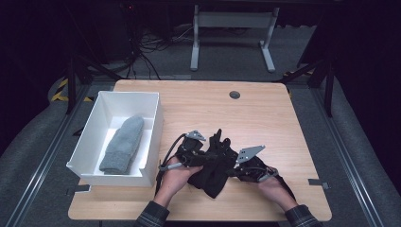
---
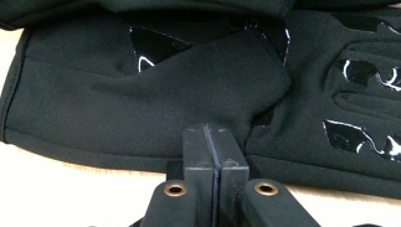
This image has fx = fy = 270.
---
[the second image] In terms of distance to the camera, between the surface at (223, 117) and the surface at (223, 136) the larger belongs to the surface at (223, 117).
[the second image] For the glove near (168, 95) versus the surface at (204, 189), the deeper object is the glove near (168, 95).
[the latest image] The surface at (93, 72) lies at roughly 13 cm from the camera.
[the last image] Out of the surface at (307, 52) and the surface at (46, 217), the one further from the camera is the surface at (307, 52).
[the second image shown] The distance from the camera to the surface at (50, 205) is 12 cm.
